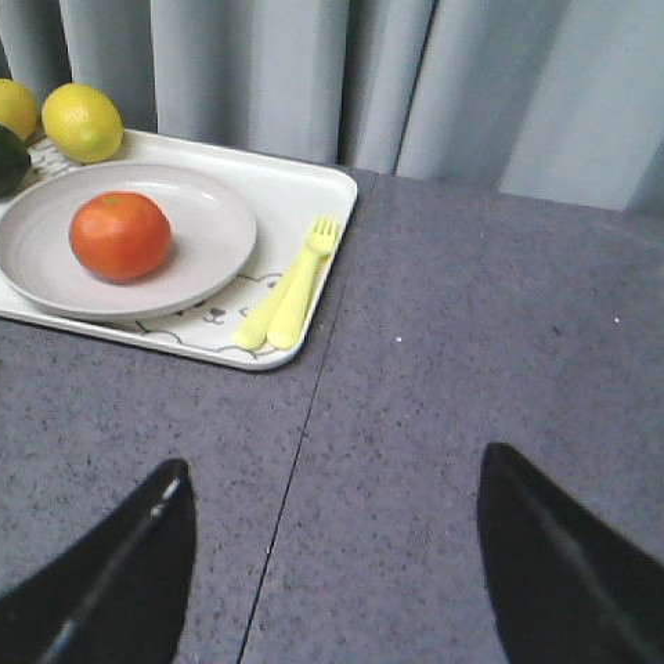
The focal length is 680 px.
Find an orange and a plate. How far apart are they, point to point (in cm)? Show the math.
Orange: pixel (121, 231), depth ≈ 48.6 cm
Plate: pixel (213, 222), depth ≈ 59.0 cm
Offset in the image plane ≈ 5.2 cm
Depth offset = 59.0 - 48.6 = 10.4 cm
Total distance = sqrt(offset in the image plane^2 + depth offset^2) = sqrt(5.2^2 + 10.4^2) = 11.6 cm
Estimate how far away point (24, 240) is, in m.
0.545
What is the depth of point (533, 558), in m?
0.088
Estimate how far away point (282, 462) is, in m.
0.422
